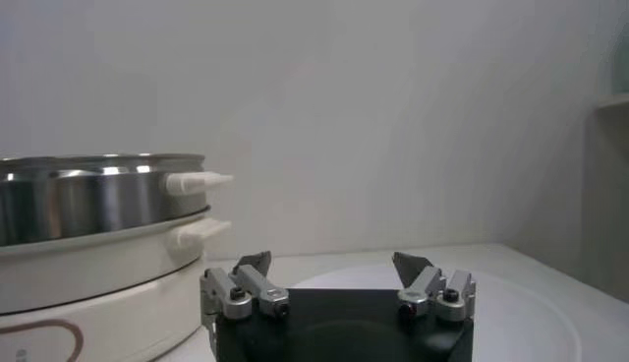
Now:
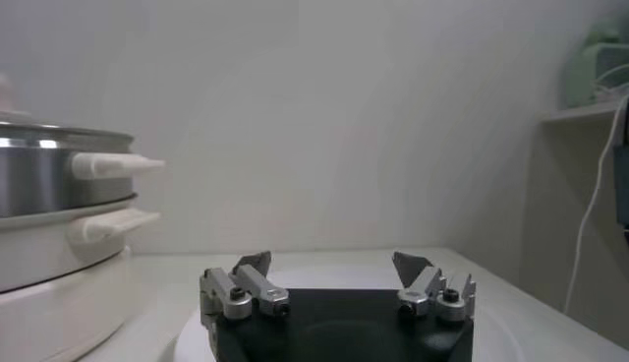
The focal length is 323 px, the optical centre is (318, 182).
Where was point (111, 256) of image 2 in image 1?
[196, 259]
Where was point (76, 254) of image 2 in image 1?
[172, 258]
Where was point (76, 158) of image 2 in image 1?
[169, 179]
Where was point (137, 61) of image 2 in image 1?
[195, 87]
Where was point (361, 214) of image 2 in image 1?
[408, 214]
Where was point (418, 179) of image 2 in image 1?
[463, 176]
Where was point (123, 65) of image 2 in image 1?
[183, 92]
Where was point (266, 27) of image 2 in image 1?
[307, 44]
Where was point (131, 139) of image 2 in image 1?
[203, 158]
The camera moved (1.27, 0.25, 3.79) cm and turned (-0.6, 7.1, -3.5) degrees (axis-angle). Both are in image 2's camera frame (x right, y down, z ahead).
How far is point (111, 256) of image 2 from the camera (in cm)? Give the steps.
In image 1: (196, 259)
Lens distortion: small
Without the rotation = (196, 259) rotated by (0.6, -7.1, 3.5) degrees = (143, 251)
Disparity in x = 143 - 111 = 32 px
Pixels from centre = 143 - 318 = -175 px
Depth = (focal length × move right - pixels from centre × move ahead) / disparity = (323 × 1.27 - (-175) × 3.79) / 32 = (410.21 - (-663.25)) / 32 = 1073.46 / 32 = 33.5 cm
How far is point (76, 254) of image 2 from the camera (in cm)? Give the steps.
In image 1: (172, 258)
Lens distortion: small
Without the rotation = (172, 258) rotated by (0.6, -7.1, 3.5) degrees = (116, 249)
Disparity in x = 116 - 76 = 40 px
Pixels from centre = 116 - 318 = -202 px
Depth = (focal length × move right - pixels from centre × move ahead) / disparity = (323 × 1.27 - (-202) × 3.79) / 40 = (410.21 - (-765.58)) / 40 = 1175.79 / 40 = 29.4 cm
